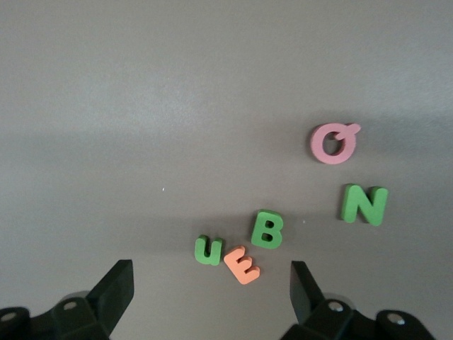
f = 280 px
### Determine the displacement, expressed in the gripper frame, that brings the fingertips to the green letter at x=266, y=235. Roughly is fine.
The move is 4 cm right, 0 cm up and 8 cm forward.

